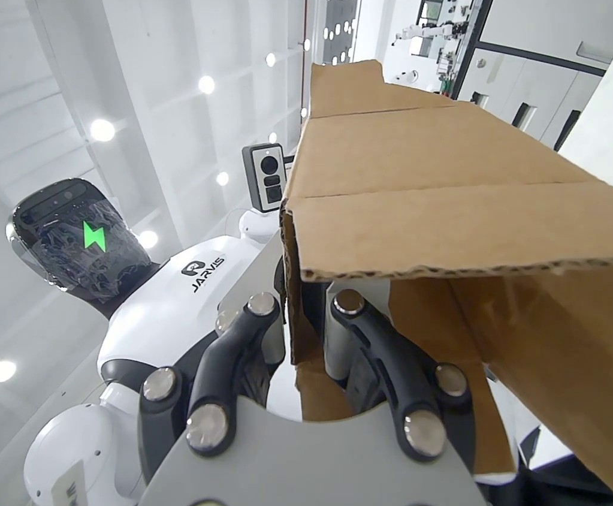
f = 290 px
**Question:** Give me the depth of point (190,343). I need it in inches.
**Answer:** 15.5in

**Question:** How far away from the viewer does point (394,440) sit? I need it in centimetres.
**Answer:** 5.7cm

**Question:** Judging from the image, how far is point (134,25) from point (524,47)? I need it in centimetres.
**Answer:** 406.7cm

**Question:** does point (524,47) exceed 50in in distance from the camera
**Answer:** no

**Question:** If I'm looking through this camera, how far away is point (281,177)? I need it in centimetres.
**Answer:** 29.0cm

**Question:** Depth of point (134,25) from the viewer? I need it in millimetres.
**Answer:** 3085mm

